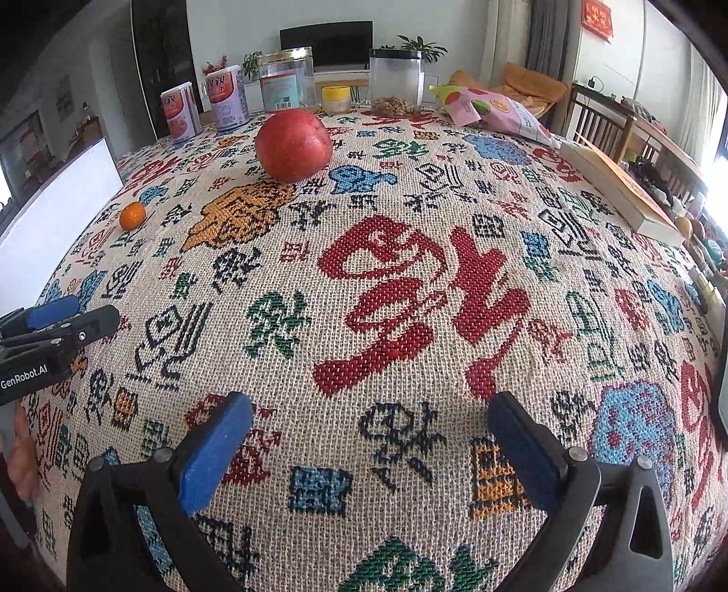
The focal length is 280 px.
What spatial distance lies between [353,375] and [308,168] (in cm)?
17.1

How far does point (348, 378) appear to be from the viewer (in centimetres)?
11.9

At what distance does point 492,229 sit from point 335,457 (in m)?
0.171

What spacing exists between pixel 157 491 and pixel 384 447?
0.271ft

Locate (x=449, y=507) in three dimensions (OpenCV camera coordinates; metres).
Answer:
(0.031, 0.074, 0.085)

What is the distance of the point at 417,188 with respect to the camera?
0.213 meters

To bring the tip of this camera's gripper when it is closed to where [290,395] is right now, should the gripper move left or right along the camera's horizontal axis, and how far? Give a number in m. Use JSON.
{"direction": "left", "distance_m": 0.034}

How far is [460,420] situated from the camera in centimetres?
10.6

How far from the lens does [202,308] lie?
5.55 inches

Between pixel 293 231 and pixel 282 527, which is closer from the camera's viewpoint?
pixel 282 527

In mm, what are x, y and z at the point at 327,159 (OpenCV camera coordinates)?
(-34, -129, 209)

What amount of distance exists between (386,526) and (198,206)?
27.4 cm

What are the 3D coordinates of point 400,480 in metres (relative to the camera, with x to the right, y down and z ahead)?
(0.012, 0.064, 0.093)

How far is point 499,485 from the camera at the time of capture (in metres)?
0.088

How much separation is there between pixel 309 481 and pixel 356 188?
0.204 metres

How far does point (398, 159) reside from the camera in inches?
9.74

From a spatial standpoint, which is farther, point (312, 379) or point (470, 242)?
point (470, 242)

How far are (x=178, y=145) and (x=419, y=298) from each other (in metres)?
0.528

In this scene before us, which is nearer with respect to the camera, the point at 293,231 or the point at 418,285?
the point at 418,285

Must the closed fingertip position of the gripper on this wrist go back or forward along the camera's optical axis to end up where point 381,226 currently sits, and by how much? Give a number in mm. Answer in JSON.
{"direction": "forward", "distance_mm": 48}

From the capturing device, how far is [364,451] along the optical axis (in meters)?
0.100

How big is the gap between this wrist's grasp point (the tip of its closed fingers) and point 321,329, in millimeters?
38

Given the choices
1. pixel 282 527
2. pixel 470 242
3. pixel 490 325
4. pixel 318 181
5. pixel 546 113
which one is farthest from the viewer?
pixel 546 113

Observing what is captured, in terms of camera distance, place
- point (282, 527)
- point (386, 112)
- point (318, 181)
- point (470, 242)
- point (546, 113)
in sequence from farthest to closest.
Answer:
point (546, 113)
point (386, 112)
point (318, 181)
point (470, 242)
point (282, 527)

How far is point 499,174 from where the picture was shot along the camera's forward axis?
236mm

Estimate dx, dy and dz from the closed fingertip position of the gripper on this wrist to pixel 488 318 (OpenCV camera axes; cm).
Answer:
(6.1, -3.4, 0.7)

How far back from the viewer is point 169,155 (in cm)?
32.9
